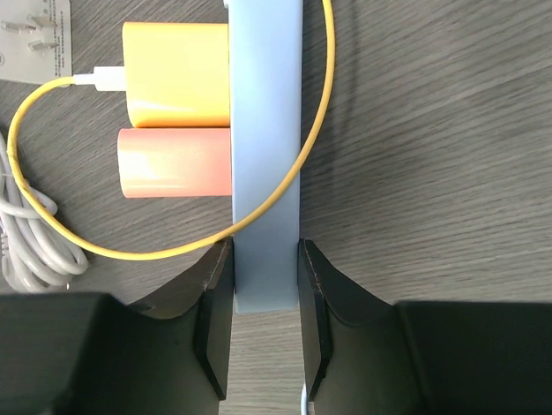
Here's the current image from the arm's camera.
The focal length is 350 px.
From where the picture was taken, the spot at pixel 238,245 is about 14cm away.
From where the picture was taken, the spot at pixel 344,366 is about 6cm away.
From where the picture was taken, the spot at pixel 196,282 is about 9cm away.
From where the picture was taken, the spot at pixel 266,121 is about 13cm away.
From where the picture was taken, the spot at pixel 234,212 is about 13cm away.
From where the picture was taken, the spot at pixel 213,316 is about 8cm away.
